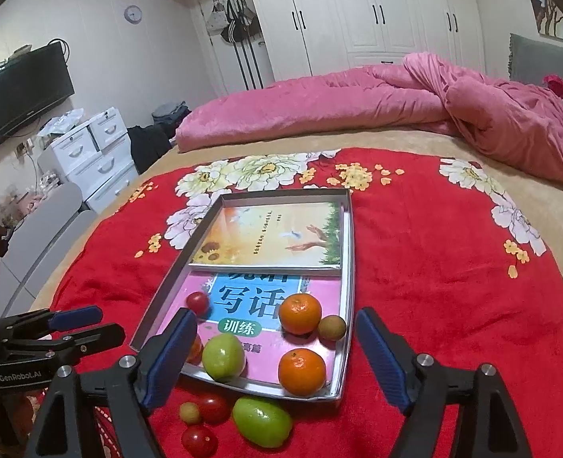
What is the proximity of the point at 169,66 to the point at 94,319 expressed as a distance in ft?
9.489

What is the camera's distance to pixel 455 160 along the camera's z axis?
0.403m

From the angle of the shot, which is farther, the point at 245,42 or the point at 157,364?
the point at 245,42

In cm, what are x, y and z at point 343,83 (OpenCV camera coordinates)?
(28.3, -67.1, 95.5)

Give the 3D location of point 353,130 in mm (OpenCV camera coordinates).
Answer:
(213, -295, 664)

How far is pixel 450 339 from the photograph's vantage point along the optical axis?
0.598ft

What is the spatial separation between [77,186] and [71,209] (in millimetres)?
131

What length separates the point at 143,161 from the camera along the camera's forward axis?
145.3cm

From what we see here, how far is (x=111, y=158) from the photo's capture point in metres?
1.234

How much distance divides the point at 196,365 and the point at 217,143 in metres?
0.715

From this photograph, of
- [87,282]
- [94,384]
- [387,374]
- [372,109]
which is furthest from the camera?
[372,109]

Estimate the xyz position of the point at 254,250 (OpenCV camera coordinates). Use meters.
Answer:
(-0.037, 0.029, 0.326)

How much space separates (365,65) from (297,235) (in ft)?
8.168

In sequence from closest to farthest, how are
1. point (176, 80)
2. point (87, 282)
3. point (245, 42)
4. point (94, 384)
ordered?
point (94, 384) → point (87, 282) → point (176, 80) → point (245, 42)

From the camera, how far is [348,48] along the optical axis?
189.4 centimetres

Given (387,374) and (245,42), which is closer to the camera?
(387,374)

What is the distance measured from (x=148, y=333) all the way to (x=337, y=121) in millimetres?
675

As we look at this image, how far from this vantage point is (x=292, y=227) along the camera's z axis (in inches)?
13.91

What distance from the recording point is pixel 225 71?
111.88 inches

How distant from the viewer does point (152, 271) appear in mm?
338

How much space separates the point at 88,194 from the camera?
108.8cm

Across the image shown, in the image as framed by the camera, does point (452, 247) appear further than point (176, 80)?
No

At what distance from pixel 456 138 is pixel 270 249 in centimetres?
62.4
